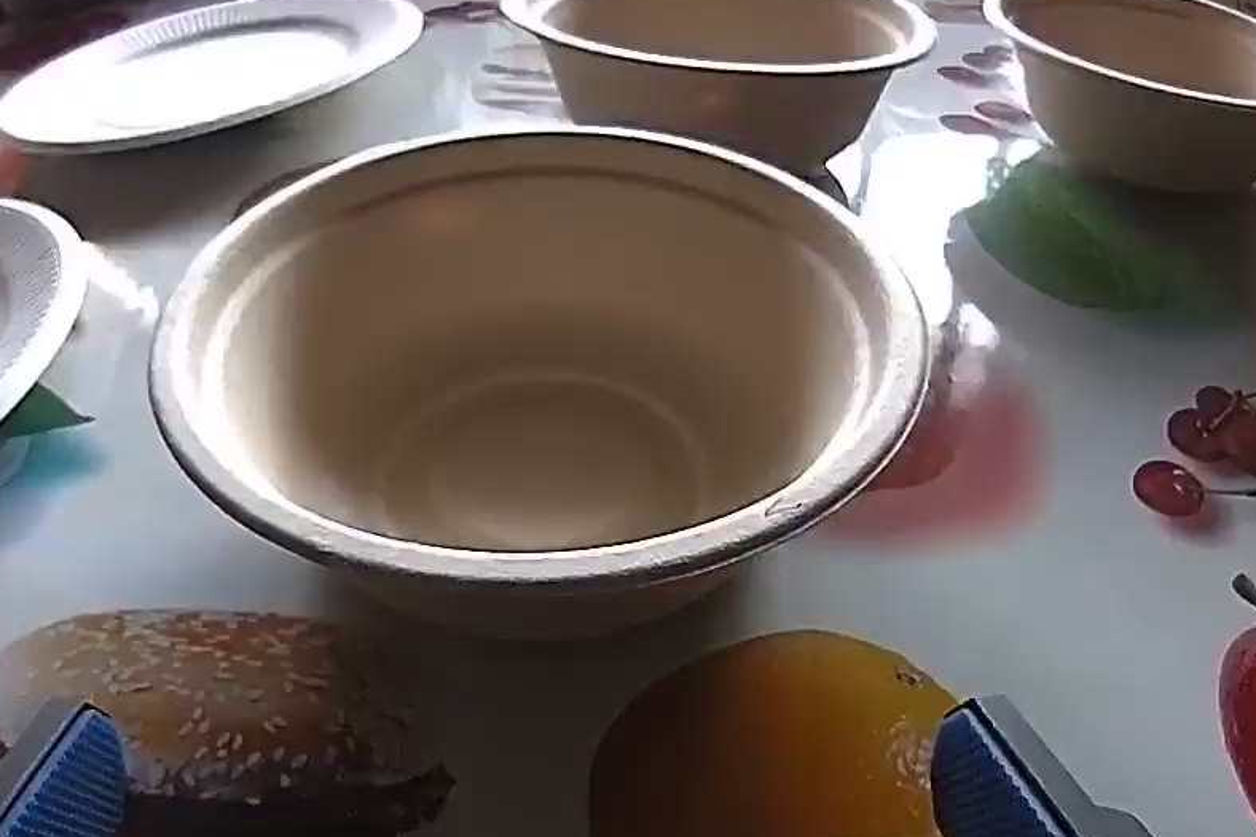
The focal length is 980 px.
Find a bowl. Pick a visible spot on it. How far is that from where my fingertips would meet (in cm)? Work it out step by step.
Where the fingertips would meet: at (528, 692), depth ≈ 12.9 cm
Bowl: at (536, 380), depth ≈ 21.2 cm
Forward = object depth - fingertip depth = 21.2 - 12.9 = 8.3 cm
Right of the fingertips ≈ 0.2 cm
Down from the fingertips ≈ -4.6 cm
Distance = sqrt(forward^2 + right^2 + down^2) = sqrt(8.3^2 + 0.2^2 + (-4.6)^2) = 9.5 cm
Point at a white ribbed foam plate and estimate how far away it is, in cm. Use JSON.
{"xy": [235, 62], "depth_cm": 38.3}
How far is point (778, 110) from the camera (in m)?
0.234
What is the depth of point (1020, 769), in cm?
8.7
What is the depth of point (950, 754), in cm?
10.1
